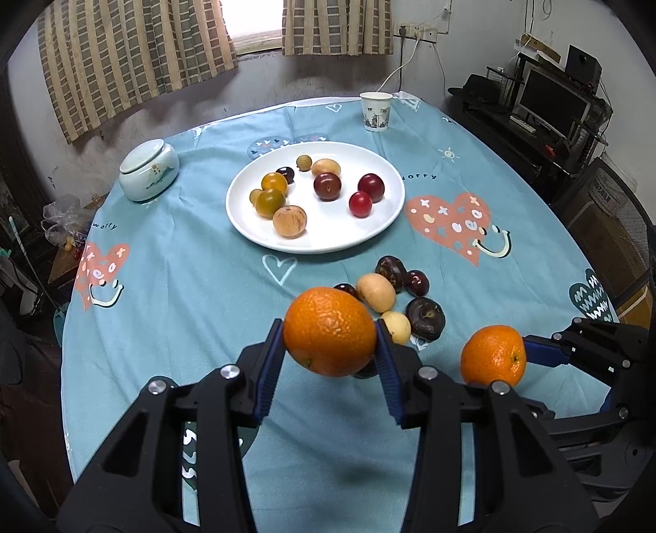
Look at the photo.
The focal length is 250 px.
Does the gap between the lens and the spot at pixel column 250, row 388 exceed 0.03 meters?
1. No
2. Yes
2. Yes
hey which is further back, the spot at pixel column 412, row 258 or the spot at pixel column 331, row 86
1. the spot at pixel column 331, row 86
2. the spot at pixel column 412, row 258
1. the spot at pixel column 331, row 86
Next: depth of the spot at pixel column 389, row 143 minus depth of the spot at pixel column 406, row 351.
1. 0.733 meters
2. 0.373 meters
2. 0.373 meters
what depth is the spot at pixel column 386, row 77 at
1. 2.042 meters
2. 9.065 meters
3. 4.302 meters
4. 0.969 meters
4. 0.969 meters
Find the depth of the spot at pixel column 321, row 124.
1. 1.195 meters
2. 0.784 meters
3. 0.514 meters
3. 0.514 meters
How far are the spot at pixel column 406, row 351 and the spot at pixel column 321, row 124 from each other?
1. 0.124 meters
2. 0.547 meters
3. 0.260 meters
2. 0.547 meters
